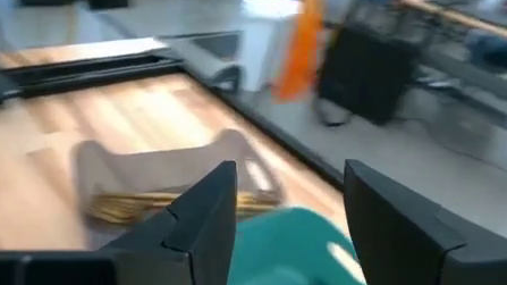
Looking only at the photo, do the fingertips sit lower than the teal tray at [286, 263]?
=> no
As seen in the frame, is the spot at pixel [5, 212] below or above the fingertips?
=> below
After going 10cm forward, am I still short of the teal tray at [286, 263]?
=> yes
